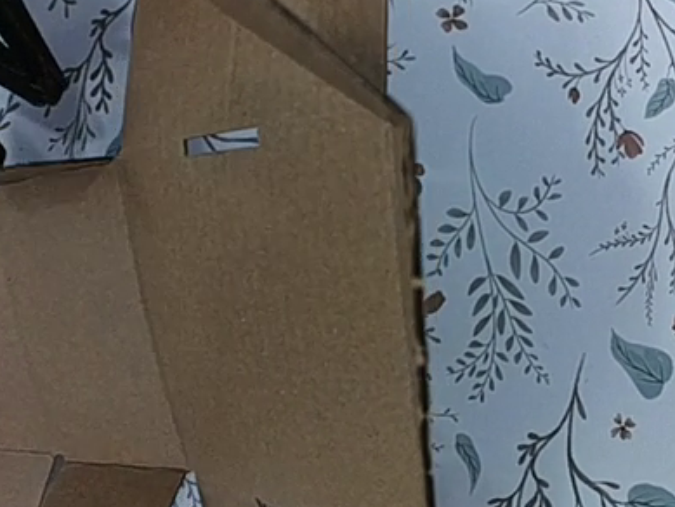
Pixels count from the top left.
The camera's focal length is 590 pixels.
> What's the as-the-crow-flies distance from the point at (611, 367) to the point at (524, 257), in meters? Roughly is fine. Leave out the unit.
0.06
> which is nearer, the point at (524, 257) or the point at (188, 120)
point at (188, 120)
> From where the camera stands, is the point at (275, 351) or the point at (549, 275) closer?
point at (275, 351)
